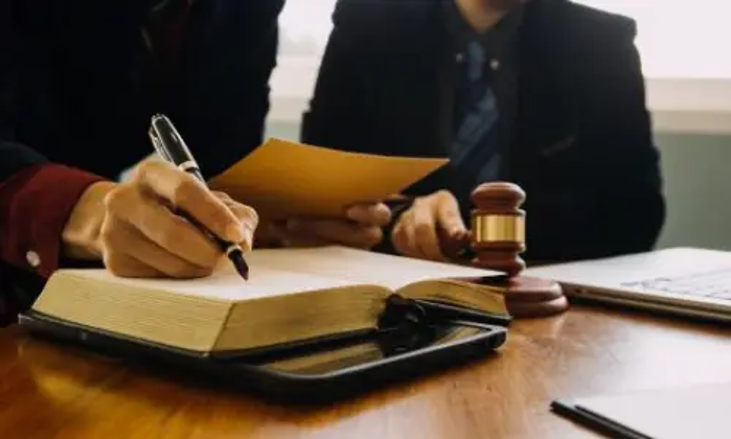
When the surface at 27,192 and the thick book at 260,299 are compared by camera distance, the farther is the surface at 27,192.
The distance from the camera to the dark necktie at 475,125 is 7.2 feet.
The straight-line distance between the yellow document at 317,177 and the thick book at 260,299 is 1.0 feet.
